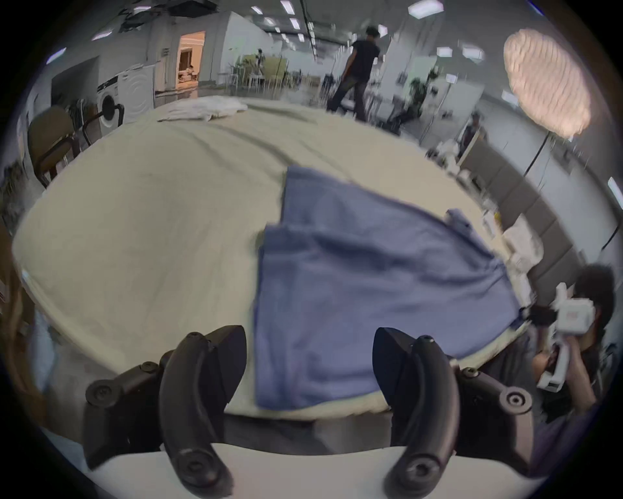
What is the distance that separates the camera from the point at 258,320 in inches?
5.84

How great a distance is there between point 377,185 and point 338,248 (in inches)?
8.96

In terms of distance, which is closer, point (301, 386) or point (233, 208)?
point (301, 386)

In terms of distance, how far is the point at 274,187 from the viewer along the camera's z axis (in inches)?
10.19

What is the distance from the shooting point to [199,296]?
0.14 m

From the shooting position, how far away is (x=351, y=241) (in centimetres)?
21.4

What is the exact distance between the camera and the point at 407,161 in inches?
23.33

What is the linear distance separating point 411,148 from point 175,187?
1.12 metres

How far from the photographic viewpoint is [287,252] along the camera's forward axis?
7.60 inches

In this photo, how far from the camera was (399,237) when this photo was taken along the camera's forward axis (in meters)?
0.27

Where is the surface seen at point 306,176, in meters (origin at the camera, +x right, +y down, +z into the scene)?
(-0.009, -0.123, 0.293)

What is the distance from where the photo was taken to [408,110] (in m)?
1.95

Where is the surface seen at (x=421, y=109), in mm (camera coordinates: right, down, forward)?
(1551, -1986, 1778)

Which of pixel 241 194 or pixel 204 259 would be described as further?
pixel 241 194

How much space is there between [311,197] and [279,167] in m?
0.10

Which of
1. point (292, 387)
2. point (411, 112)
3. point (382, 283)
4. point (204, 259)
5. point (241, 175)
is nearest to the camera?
point (292, 387)

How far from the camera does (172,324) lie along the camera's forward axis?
0.12 meters

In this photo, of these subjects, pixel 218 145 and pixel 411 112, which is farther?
pixel 411 112

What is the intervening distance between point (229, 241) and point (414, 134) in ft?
14.40

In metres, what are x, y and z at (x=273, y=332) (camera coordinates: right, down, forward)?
(-0.033, 0.071, 0.147)

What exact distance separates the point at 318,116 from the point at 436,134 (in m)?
3.17

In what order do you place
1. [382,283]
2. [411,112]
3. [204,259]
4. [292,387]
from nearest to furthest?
1. [292,387]
2. [204,259]
3. [382,283]
4. [411,112]

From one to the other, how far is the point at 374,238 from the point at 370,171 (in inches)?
9.14
